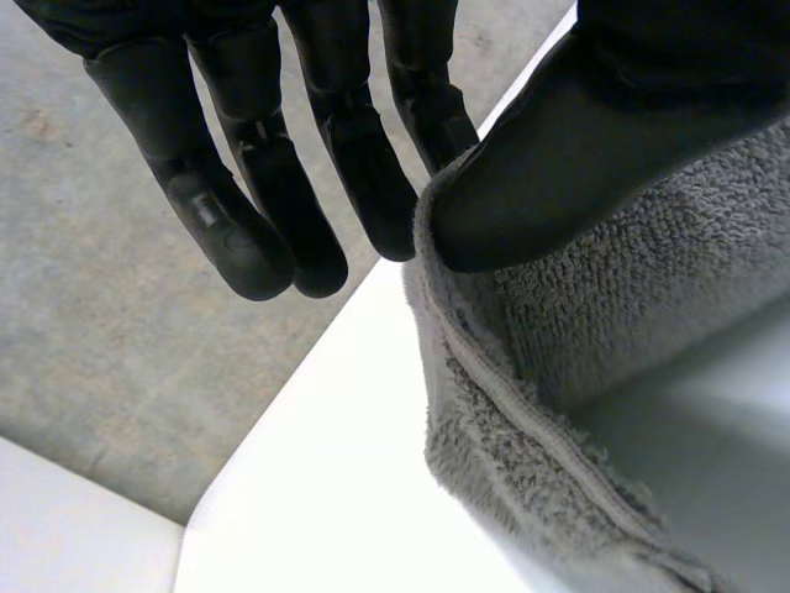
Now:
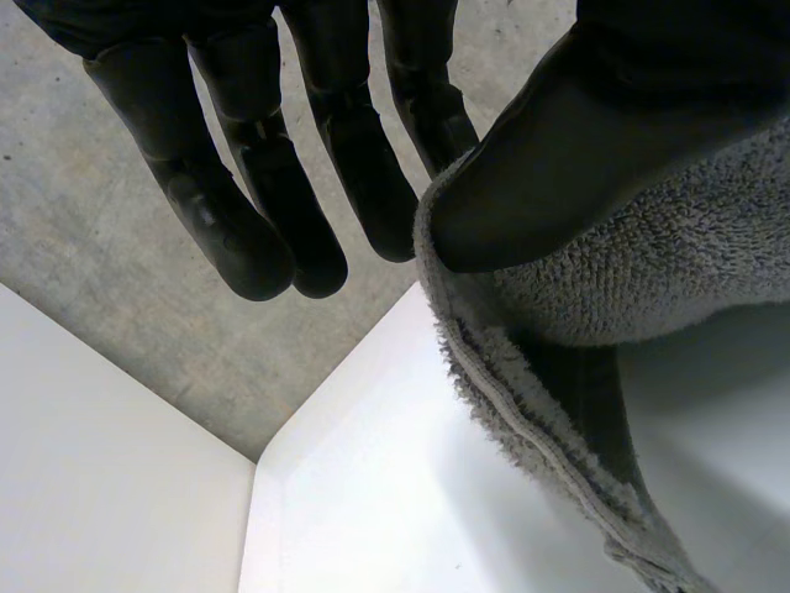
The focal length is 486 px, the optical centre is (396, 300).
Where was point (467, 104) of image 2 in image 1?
hidden
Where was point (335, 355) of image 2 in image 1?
[260, 400]
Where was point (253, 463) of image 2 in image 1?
[182, 526]
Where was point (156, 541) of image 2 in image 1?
out of view
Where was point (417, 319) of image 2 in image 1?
[336, 356]
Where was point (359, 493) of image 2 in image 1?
[274, 558]
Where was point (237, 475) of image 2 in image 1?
[163, 543]
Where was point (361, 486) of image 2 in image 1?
[275, 549]
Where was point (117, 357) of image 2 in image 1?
[15, 433]
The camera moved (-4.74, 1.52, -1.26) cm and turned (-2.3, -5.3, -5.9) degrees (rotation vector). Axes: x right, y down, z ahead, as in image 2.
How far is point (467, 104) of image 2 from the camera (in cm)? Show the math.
In image 1: hidden, so can't triangulate
Depth ≈ 65.4 cm
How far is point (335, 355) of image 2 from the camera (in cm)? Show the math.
In image 1: (260, 400)
Lens distortion: small
Without the rotation = (260, 400) rotated by (2.3, 5.3, 5.9) degrees = (300, 366)
Shift in x = 300 - 335 = -35 px
Pixels from centre = 300 - 396 = -96 px
Depth = (focal length × move right - pixels from centre × move ahead) / shift = (486 × (-4.74) - (-96) × (-1.26)) / (-35) = (-2303.64 - 120.96) / (-35) = -2424.6 / (-35) = 69.3 cm
